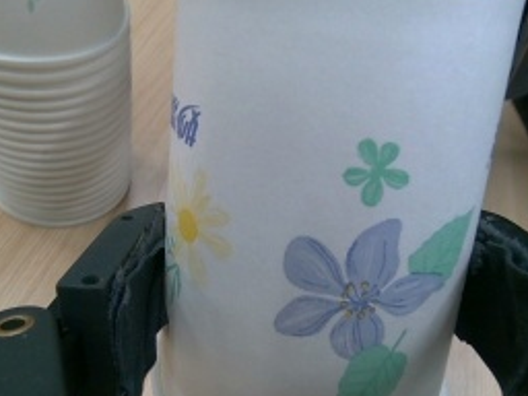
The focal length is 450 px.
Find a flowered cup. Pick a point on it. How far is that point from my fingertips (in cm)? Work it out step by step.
Where the fingertips would meet: at (299, 236), depth ~ 11.2 cm
Flowered cup: at (337, 102), depth ~ 6.0 cm
Ahead = object depth - fingertip depth = 6.0 - 11.2 = -5.2 cm
Right of the fingertips ~ 0.0 cm
Down from the fingertips ~ -1.9 cm
Straight-line distance = sqrt(ahead**2 + right**2 + down**2) = sqrt((-5.2)**2 + 0.0**2 + (-1.9)**2) = 5.5 cm
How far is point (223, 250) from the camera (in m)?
0.072
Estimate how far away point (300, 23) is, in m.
0.057
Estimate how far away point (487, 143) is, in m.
0.070
